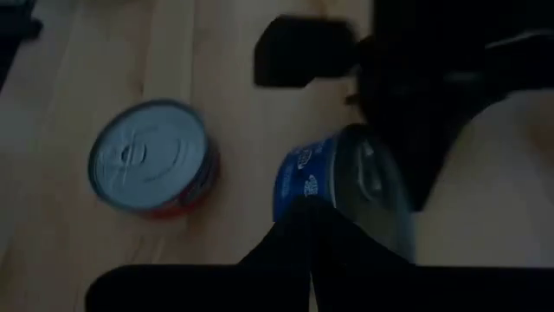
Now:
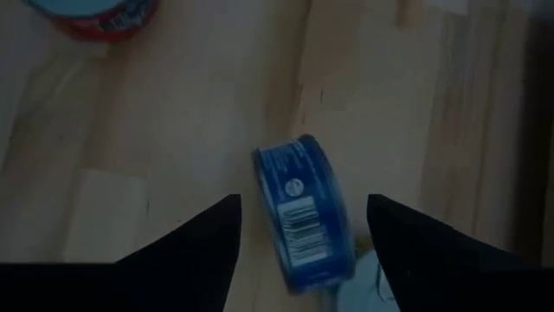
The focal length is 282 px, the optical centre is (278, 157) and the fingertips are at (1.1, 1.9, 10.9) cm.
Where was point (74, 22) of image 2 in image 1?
[159, 208]
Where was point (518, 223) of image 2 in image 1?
out of view
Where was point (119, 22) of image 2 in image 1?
[194, 193]
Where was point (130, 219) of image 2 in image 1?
out of view
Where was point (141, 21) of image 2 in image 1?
[210, 183]
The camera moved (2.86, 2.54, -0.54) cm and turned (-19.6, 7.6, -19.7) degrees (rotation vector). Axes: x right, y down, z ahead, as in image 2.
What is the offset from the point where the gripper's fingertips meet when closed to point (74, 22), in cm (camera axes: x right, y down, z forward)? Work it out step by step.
In image 1: (159, 208)
Lens distortion: too large to triangulate
Depth by eye ≈ 17.3 cm
Right of the camera ≈ -12.7 cm
Down from the camera ≈ -8.4 cm
Offset = (right, down, depth) - fingertips = (-12.7, -8.4, 17.3) - (1.1, 1.9, 10.9) = (-13.8, -10.3, 6.4) cm
Is that point where the fingertips would close? no
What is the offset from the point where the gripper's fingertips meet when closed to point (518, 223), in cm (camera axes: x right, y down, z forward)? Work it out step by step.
In image 1: out of view, so can't triangulate
Depth by eye ≈ 22.7 cm
Right of the camera ≈ 19.6 cm
Down from the camera ≈ 5.4 cm
Offset = (right, down, depth) - fingertips = (19.6, 5.4, 22.7) - (1.1, 1.9, 10.9) = (18.5, 3.5, 11.8) cm
Is that point where the fingertips would close? no
